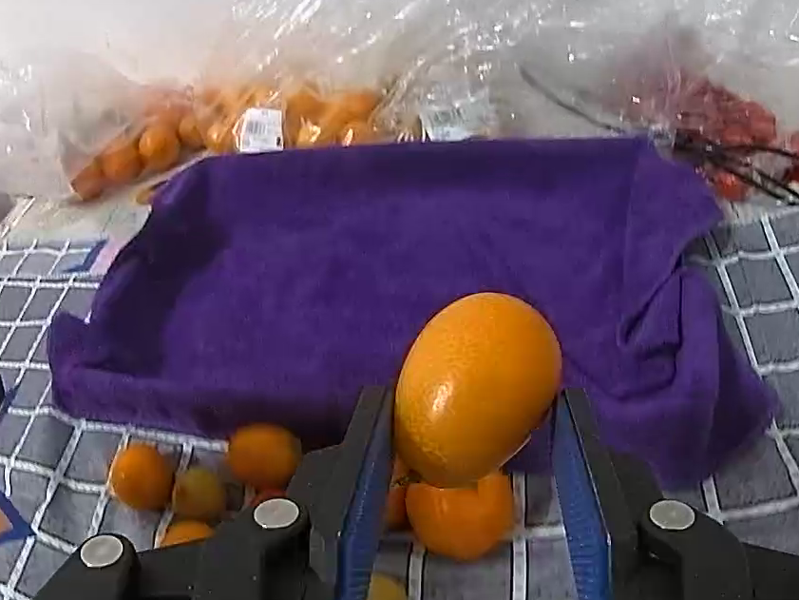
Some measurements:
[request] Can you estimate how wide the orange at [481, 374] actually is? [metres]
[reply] 0.040 m
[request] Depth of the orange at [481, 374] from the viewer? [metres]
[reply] 0.106 m
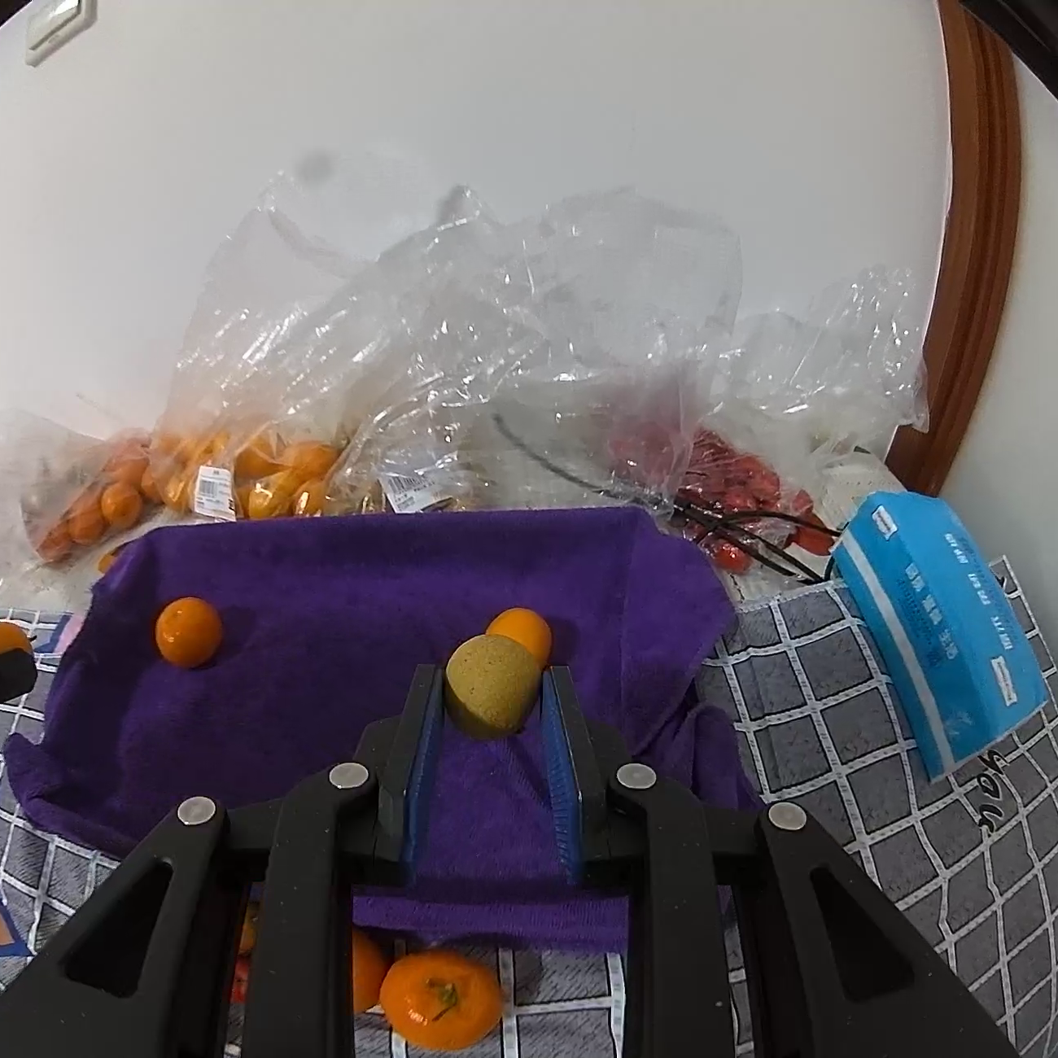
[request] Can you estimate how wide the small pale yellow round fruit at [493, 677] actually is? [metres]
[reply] 0.022 m
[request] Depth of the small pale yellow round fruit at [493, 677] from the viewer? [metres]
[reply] 0.115 m
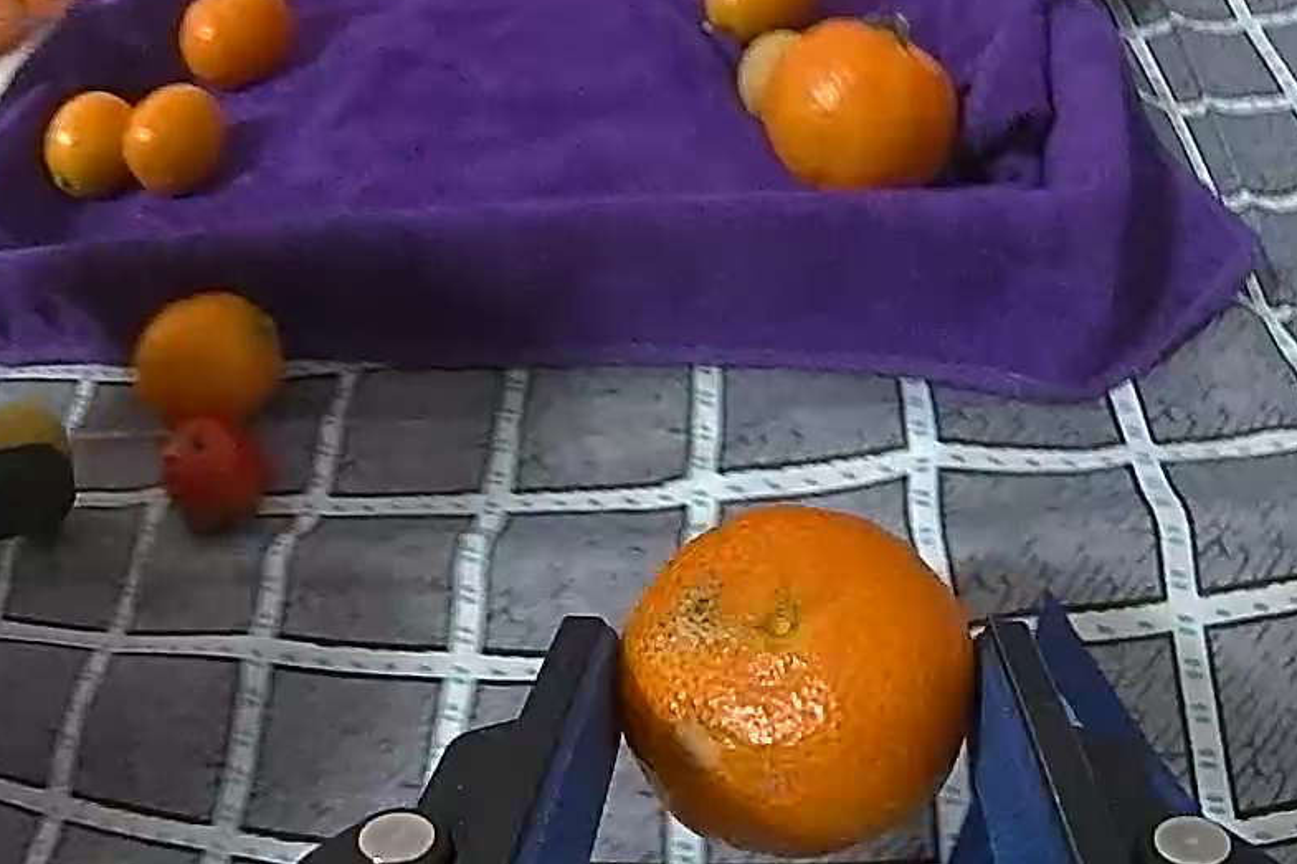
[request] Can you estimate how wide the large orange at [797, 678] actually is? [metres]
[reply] 0.039 m
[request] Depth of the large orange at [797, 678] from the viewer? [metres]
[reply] 0.102 m
